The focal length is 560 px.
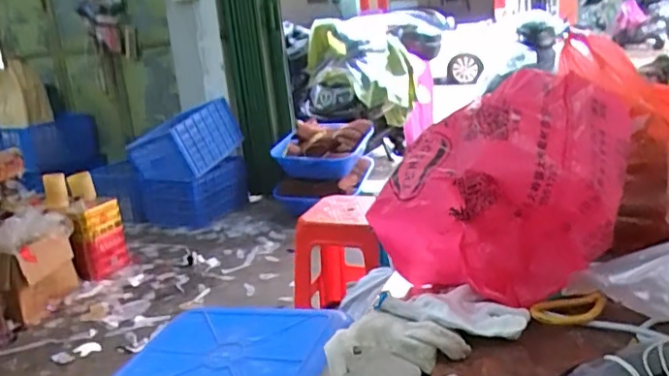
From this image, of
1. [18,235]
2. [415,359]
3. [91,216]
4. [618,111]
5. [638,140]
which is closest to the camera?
[415,359]

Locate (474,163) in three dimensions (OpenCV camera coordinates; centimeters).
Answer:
(15.0, -2.6, 59.7)

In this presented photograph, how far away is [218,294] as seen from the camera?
97.83 inches

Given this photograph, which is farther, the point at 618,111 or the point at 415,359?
the point at 618,111

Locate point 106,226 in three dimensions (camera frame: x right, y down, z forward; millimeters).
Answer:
(-1106, 185, 2704)

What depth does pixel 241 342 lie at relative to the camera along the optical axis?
1.190 m

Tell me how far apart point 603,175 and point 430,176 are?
0.187 m

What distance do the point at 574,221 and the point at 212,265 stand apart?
241.7cm

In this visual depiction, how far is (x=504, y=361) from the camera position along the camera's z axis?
0.597 metres

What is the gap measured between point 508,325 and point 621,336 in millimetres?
126

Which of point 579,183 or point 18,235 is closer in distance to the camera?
point 579,183

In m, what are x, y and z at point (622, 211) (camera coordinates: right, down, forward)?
(0.421, 0.035, 0.815)

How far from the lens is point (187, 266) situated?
2.822 meters

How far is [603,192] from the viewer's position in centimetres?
61.3

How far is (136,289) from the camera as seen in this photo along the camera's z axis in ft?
8.715

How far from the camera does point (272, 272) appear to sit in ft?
8.597

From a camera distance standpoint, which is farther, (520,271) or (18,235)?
(18,235)

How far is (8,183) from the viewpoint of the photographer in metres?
2.225

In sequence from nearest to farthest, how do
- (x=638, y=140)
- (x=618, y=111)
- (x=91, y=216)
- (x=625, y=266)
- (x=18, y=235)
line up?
1. (x=625, y=266)
2. (x=618, y=111)
3. (x=638, y=140)
4. (x=18, y=235)
5. (x=91, y=216)

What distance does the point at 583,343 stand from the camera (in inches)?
24.34

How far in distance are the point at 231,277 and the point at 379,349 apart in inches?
83.99

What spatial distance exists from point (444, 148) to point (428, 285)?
229mm

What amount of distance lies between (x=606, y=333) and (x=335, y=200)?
1.329 meters
